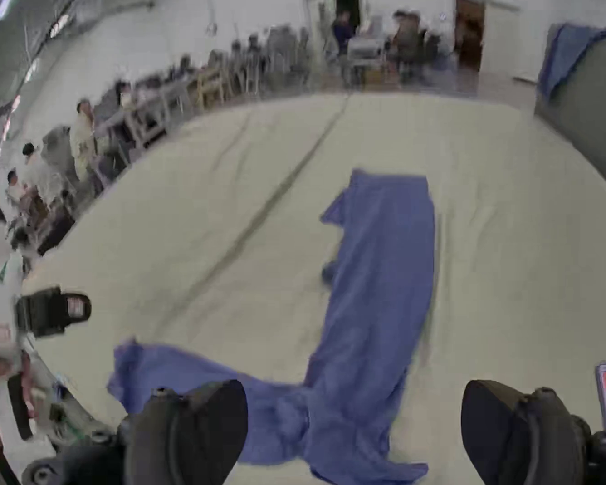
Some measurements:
Operator: Tell me the distance from the camera to point 281,205.
Robot: around 53.9 centimetres
Operator: Point 243,288 and point 341,335: which of them is farther from the lens?
Robot: point 243,288
Operator: How far does point 296,295 lie from the point of view of this shot?
Robot: around 37.0 centimetres
Operator: Give me the depth of point 152,160.
Robot: around 108.2 centimetres
Operator: Checking: how far is point 286,107 from my camera right now?
Robot: around 115.7 centimetres
Operator: Can you estimate how far point 286,107 is from point 296,295?
Robot: around 107.6 centimetres
